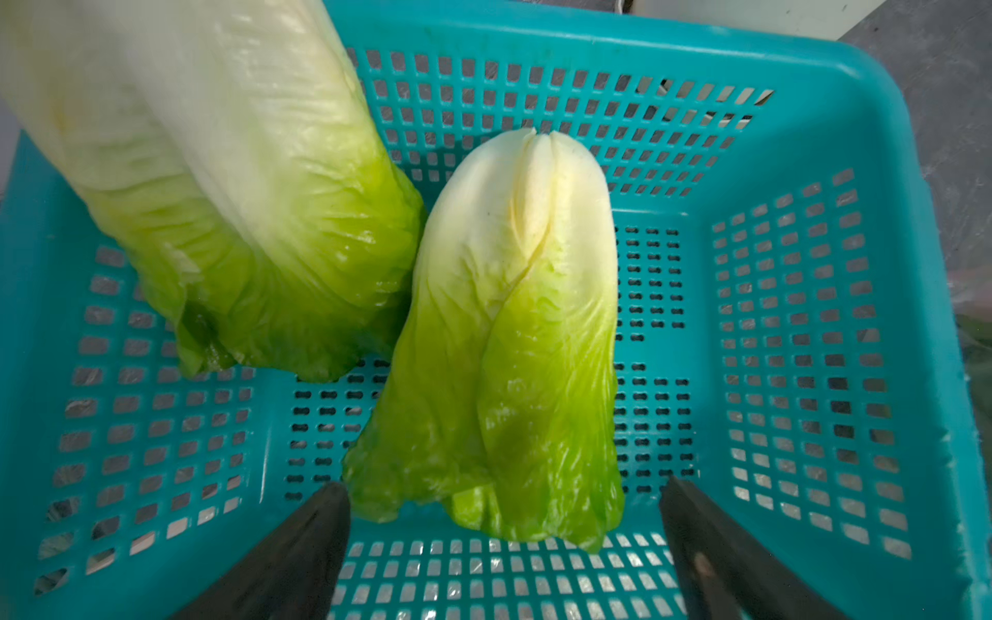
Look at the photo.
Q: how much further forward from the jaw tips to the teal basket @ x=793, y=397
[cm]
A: 8.5 centimetres
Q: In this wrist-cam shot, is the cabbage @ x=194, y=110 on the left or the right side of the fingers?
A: left
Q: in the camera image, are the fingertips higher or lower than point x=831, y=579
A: higher
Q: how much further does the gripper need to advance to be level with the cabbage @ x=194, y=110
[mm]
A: 42 millimetres
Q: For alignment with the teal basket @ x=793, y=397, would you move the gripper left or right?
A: right
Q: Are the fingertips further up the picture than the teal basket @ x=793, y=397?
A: no
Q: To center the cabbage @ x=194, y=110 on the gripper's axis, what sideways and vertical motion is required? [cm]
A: 8.1 centimetres to the left and 9.0 centimetres up
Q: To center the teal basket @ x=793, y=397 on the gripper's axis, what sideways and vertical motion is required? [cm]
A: 15.9 centimetres to the right and 3.9 centimetres down
